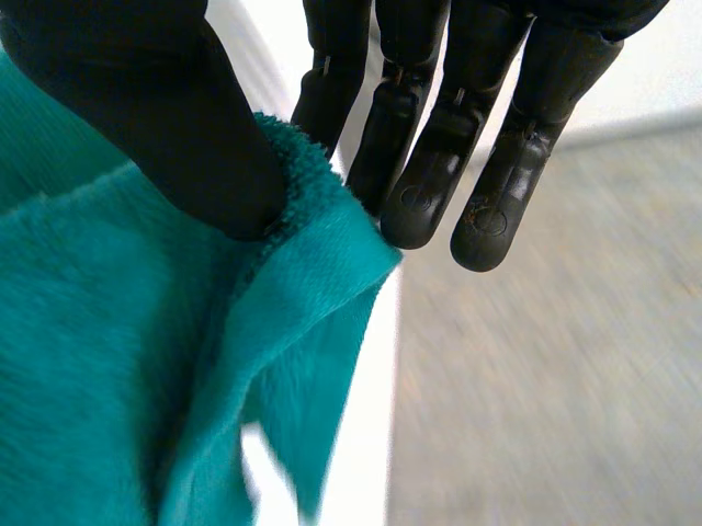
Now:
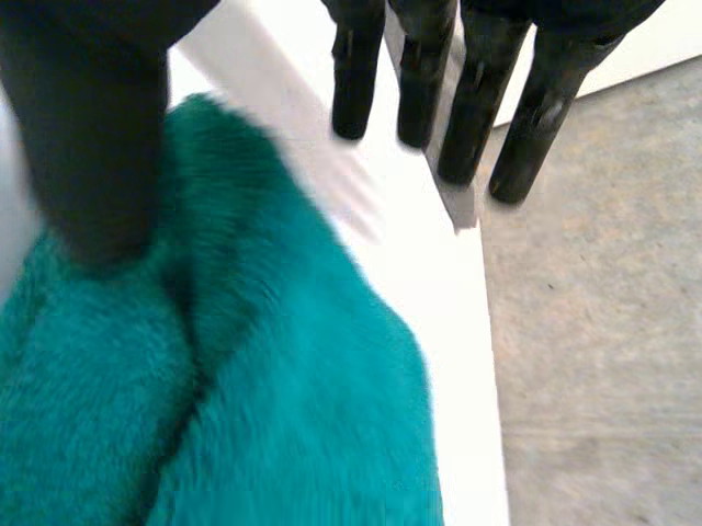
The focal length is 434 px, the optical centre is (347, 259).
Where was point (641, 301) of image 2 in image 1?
[542, 355]
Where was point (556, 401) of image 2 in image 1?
[450, 450]
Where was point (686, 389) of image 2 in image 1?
[573, 447]
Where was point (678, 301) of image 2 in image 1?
[576, 358]
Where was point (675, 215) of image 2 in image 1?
[582, 274]
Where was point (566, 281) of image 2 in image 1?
[476, 325]
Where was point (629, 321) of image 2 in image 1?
[529, 373]
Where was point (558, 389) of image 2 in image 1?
[454, 437]
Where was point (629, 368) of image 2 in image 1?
[523, 421]
